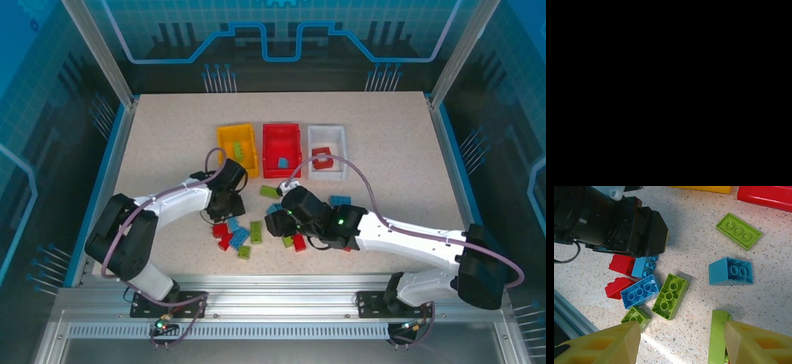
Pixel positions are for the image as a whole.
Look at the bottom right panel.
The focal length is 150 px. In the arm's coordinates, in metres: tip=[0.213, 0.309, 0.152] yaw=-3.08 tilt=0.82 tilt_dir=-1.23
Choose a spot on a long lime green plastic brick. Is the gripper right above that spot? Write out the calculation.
Long lime green plastic brick: pixel (718, 336)
Spot straight below the gripper: (710, 325)
Offset right in the picture ≈ 0.013 m
Offset up in the picture ≈ -0.013 m
Picture right, in the arm's axes = (cos(yaw), sin(yaw)) = (cos(-3.08), sin(-3.08)) = (-0.998, -0.062)
Picture up, in the arm's axes = (-sin(yaw), cos(yaw)) = (0.062, -0.998)
Move = offset right × picture right + offset up × picture up = 0.013 × (-0.998, -0.062) + (-0.013) × (0.062, -0.998) = (-0.014, 0.012) m
New position = tip + move = (0.213, 0.309) + (-0.014, 0.012) = (0.199, 0.321) m
Length of the move = √((-0.014)² + 0.012²) = 0.018 m
Lined up (within 0.02 m)? 0.018 < 0.02, so yes
